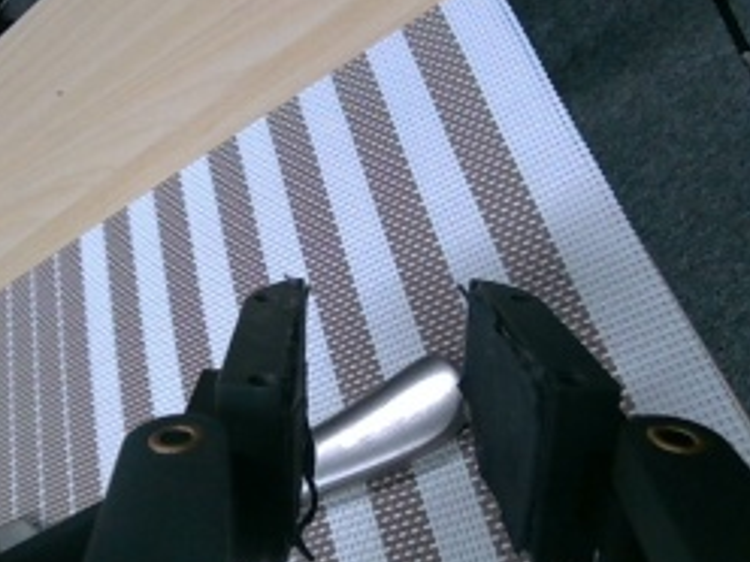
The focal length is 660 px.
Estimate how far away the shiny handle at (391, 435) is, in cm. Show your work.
True span: about 1.5 cm
Edges: (366, 396), (405, 458)
Span in pixels = sqrt((405 - 366)^2 + (458 - 396)^2) = 73 px
Depth = focal length * true span / span in pixels = 660 * 1.5 / 73 = 13.6 cm
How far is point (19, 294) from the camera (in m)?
0.231
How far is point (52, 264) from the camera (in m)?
0.226
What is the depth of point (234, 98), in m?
0.202
